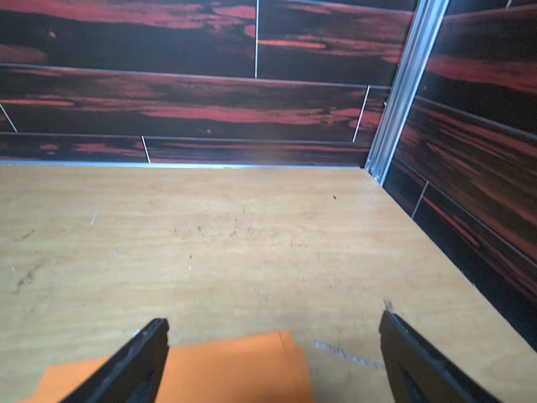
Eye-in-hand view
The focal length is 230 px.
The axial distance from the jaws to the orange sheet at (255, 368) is 4 centimeters.
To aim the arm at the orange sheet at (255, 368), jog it 1 centimeter left and 10 centimeters down.
